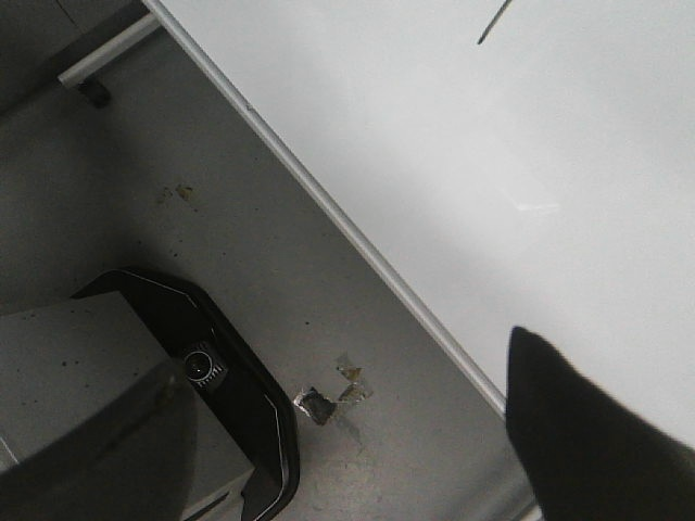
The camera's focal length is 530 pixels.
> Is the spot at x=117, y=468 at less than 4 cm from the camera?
no
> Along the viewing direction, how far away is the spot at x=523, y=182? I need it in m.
Its depth is about 0.323 m.
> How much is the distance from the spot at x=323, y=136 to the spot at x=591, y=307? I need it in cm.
They're about 22.9 cm apart.
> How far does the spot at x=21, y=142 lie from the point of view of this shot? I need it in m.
1.176 m from the camera.
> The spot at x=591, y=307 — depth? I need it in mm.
Depth: 328 mm.
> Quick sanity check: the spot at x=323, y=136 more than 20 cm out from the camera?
yes
